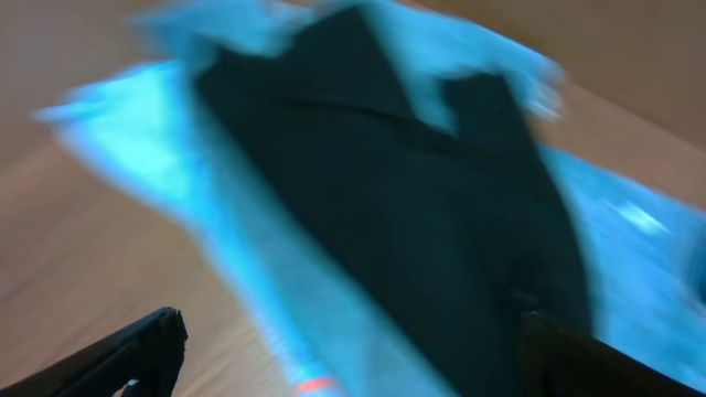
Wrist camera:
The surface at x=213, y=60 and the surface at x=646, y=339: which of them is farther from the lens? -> The surface at x=213, y=60.
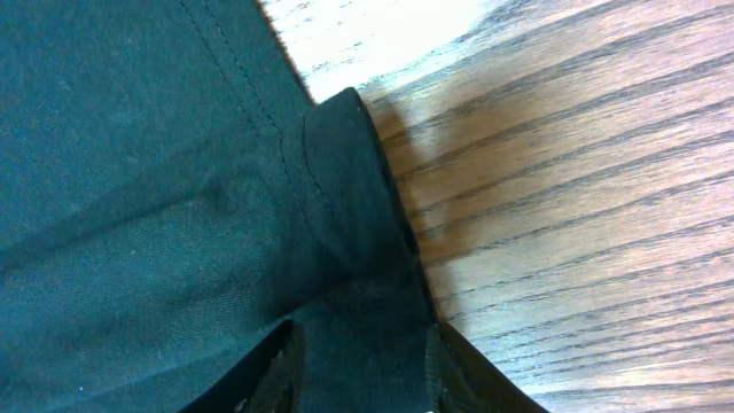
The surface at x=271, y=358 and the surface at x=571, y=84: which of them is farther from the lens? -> The surface at x=571, y=84.
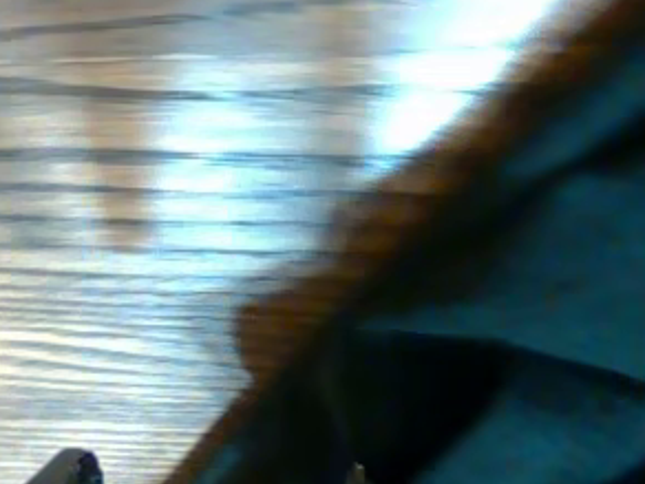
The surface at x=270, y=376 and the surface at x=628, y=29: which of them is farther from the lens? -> The surface at x=270, y=376.
